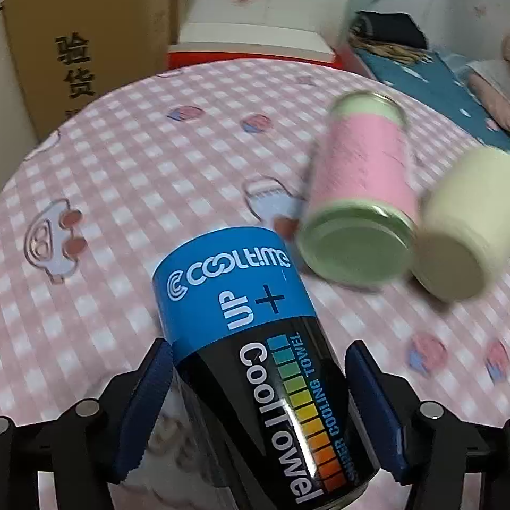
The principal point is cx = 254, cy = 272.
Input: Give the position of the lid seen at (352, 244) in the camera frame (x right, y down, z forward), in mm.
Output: (49, -10, 164)
